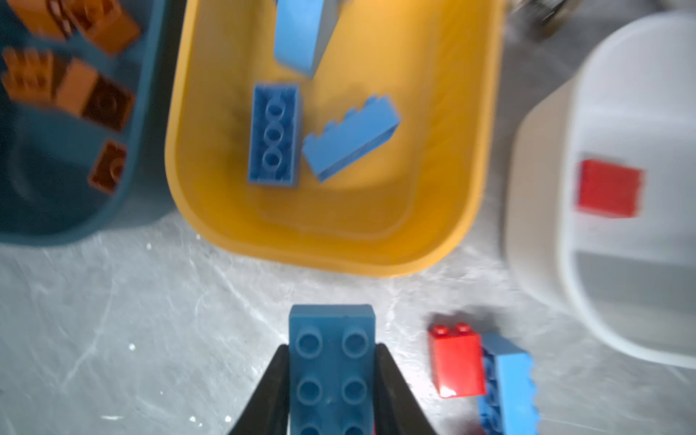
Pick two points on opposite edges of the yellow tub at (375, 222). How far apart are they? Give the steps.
Physical size ≈ 16.3 cm
Opposite edges: (171, 108), (489, 143)
Apparent size = sqrt((489 - 171)^2 + (143 - 108)^2) = 320 px
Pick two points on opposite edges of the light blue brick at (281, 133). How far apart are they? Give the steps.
Physical size ≈ 3.4 cm
Opposite edges: (251, 132), (300, 135)
Apparent size = sqrt((300 - 251)^2 + (135 - 132)^2) = 49 px
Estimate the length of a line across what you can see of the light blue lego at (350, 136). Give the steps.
Physical size ≈ 6.4 cm
Opposite edges: (308, 163), (394, 109)
Apparent size = sqrt((394 - 308)^2 + (163 - 109)^2) = 102 px
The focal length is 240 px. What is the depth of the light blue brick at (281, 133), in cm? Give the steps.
Depth = focal length * physical size / apparent size = 240 * 3.4 / 49 = 16.7 cm
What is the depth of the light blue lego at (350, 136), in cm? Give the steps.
Depth = focal length * physical size / apparent size = 240 * 6.4 / 102 = 15.1 cm
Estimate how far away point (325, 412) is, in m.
0.083
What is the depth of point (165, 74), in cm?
14.0
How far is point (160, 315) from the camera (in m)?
0.187
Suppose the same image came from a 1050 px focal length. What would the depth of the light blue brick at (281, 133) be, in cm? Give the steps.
Depth = focal length * physical size / apparent size = 1050 * 3.4 / 49 = 72.9 cm
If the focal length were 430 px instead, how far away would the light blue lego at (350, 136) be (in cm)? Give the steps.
Depth = focal length * physical size / apparent size = 430 * 6.4 / 102 = 27.0 cm
